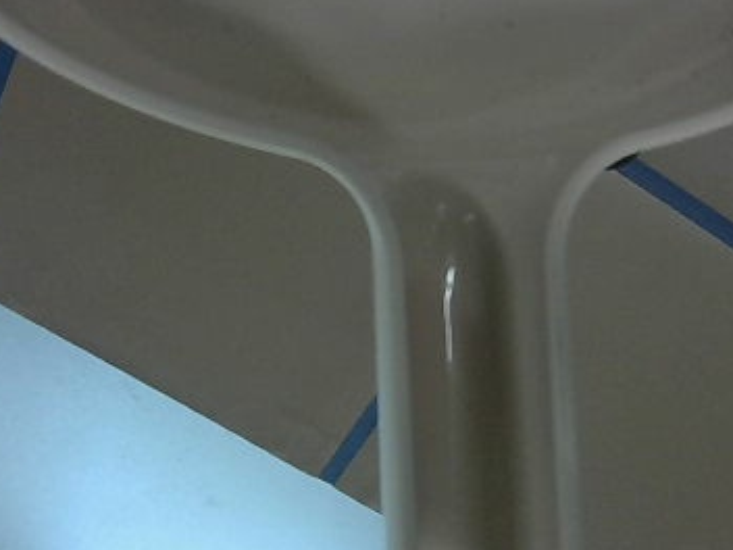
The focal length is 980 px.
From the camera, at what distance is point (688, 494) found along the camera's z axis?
0.53 meters

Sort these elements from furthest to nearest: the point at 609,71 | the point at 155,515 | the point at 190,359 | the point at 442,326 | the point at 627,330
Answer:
the point at 155,515, the point at 190,359, the point at 627,330, the point at 609,71, the point at 442,326

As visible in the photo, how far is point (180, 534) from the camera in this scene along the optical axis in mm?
1677

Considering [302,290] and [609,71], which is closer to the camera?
[609,71]

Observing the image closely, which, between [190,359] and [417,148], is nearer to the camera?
[417,148]

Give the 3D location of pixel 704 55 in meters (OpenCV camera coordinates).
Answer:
(0.065, -0.042, 0.187)

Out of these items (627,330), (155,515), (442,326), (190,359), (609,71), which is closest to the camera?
(442,326)

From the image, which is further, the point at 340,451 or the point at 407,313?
the point at 340,451

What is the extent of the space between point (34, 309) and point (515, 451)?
435mm

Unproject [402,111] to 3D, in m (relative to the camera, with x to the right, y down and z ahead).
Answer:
(0.007, -0.032, 0.192)

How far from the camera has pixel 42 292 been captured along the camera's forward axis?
1.708 feet

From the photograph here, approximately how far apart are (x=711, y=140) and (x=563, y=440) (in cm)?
33.0

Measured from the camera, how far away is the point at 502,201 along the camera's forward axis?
14.7cm

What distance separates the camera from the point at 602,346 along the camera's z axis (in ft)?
1.61

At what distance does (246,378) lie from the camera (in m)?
0.53

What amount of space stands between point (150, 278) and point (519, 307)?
0.39m

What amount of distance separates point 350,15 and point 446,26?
0.02m

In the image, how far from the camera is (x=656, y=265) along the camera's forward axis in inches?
18.31

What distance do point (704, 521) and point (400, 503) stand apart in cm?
45.1

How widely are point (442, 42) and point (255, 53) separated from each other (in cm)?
3.7

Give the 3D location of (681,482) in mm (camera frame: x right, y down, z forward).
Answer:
(174, 114, 525)

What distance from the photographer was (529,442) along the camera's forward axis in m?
0.14

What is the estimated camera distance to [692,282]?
1.532 feet
